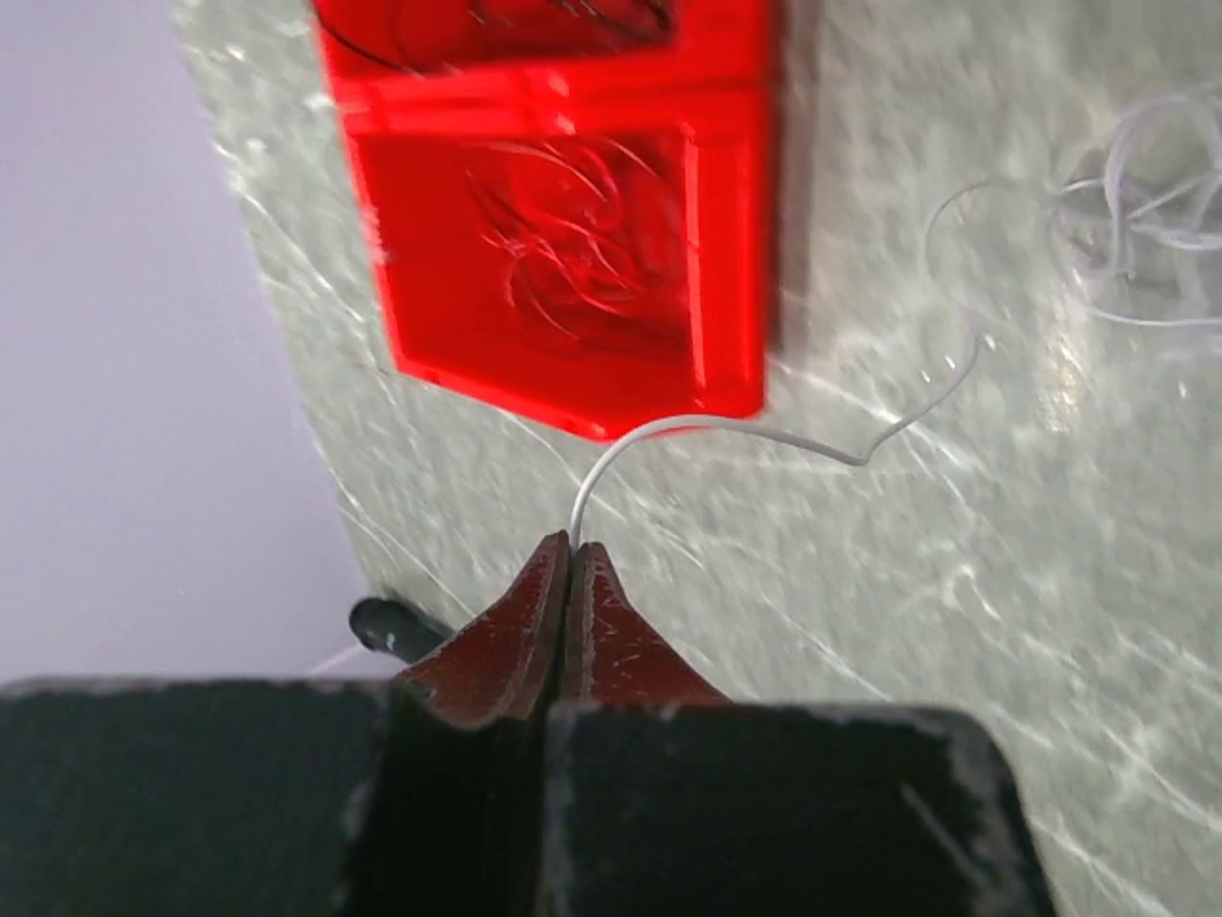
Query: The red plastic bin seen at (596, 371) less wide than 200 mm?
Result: yep
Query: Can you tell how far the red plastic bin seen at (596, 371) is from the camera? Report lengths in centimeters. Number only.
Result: 32.4
